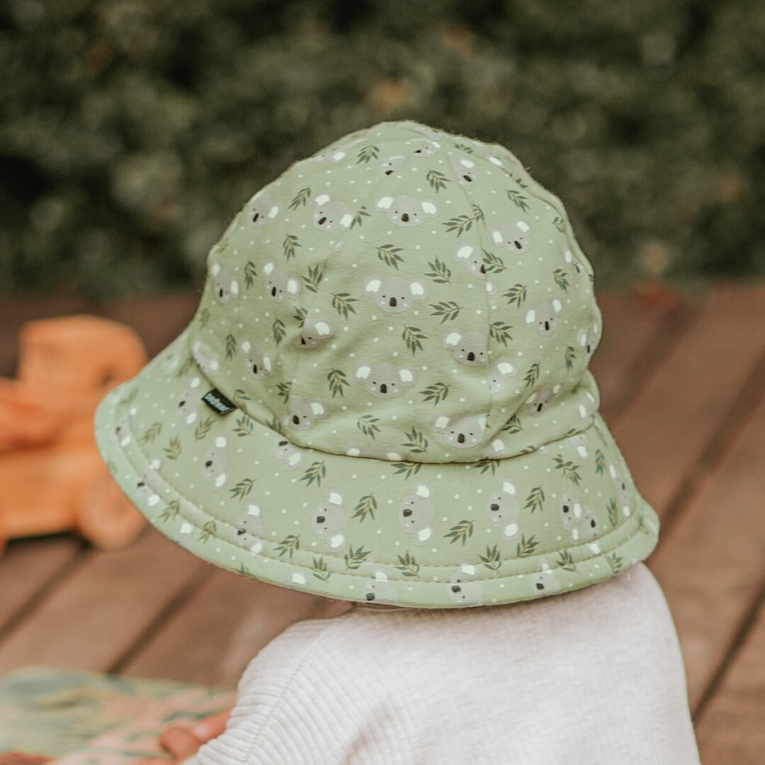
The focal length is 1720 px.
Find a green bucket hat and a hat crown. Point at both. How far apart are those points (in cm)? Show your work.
Green bucket hat: at (386, 389), depth ≈ 75.5 cm
Hat crown: at (404, 303), depth ≈ 74.8 cm
Difference across the image ≈ 3.8 cm
Depth difference = 75.5 − 74.8 = 0.7 cm
Straight-line distance = √(difference across the image² + depth difference²) = √(3.8² + 0.7²) = 3.9 cm
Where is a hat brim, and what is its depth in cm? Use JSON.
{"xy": [363, 504], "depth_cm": 75.7}
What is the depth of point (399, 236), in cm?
75.3
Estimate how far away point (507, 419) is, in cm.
76.2
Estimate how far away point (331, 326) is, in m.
0.750
